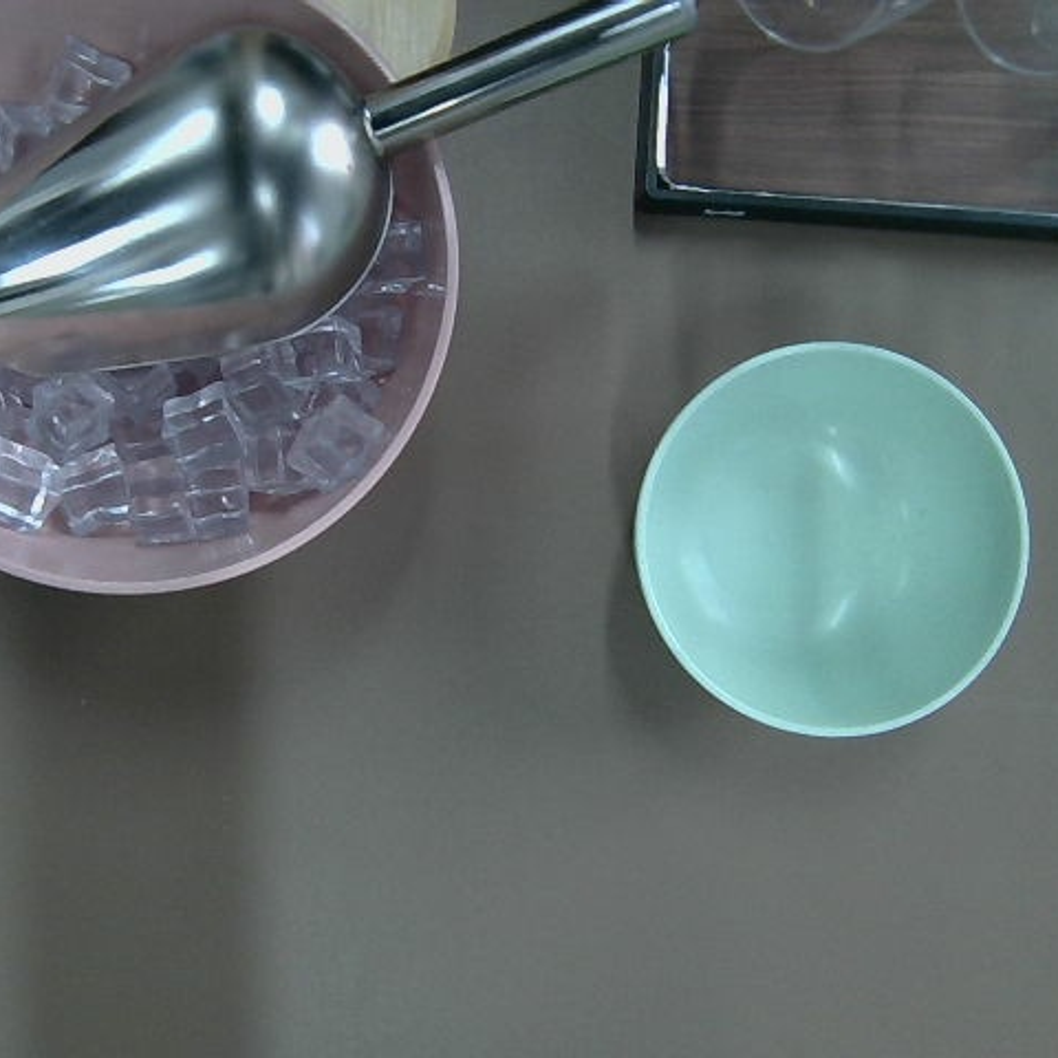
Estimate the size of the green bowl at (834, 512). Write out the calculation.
True size ≈ 13.6 cm
Opposite edges: (745, 713), (920, 364)
Apparent size = sqrt((920 - 745)^2 + (713 - 364)^2) = 390 px
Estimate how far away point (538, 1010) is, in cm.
39.7
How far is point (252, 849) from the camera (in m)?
0.397
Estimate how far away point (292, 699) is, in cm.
40.0
